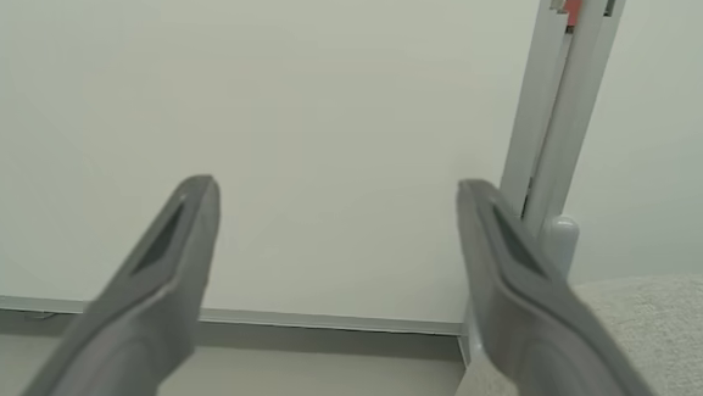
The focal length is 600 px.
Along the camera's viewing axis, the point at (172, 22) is 0.565 m out.
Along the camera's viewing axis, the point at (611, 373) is 0.074 m out.
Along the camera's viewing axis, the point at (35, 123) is 0.608 m out.
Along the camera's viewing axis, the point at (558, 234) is 0.692 m out.
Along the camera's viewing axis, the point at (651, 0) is 0.577 m out.
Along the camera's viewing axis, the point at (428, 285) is 0.730 m out.
